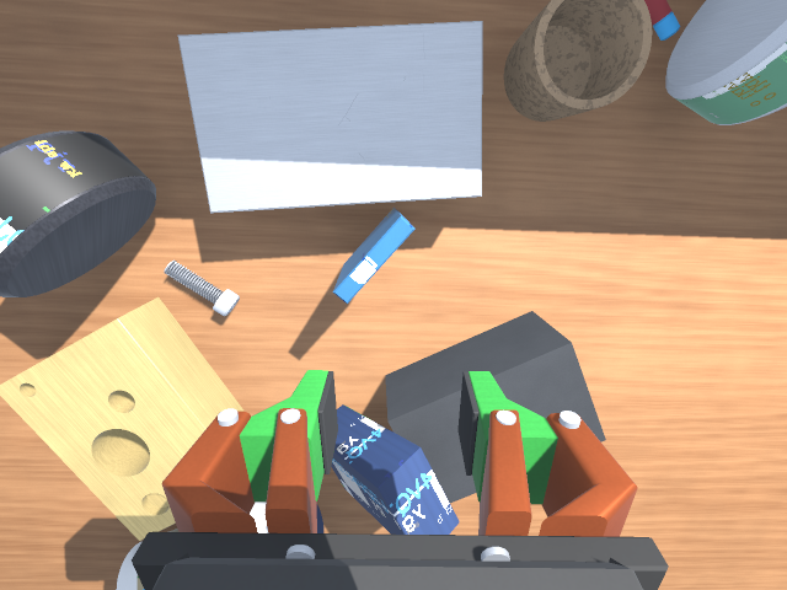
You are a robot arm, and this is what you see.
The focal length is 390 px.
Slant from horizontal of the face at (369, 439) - 90 degrees
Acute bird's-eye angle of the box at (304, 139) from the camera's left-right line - 3 degrees
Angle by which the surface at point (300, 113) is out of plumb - 90 degrees
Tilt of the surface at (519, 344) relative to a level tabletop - 90 degrees
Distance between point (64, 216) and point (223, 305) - 9.0 centimeters
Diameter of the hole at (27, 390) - 0.9 centimeters
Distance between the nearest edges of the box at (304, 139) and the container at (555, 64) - 2.1 centimeters
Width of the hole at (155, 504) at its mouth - 1.7 centimeters
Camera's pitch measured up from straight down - 16 degrees
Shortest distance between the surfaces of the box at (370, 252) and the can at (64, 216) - 10.4 centimeters
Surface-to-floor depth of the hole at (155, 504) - 0.6 centimeters
